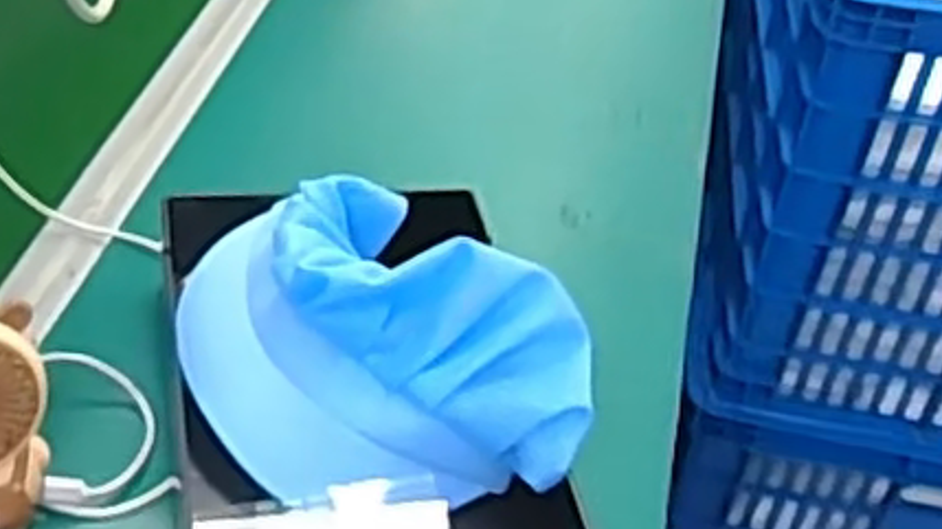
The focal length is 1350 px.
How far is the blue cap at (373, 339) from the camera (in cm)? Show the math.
Endpoints: (176, 345), (592, 345)
True span: about 19.0 cm
Span in the image = 592 - 176 = 416 px
Distance = focal length * true span / span in the image = 1350 * 19.0 / 416 = 61.7 cm
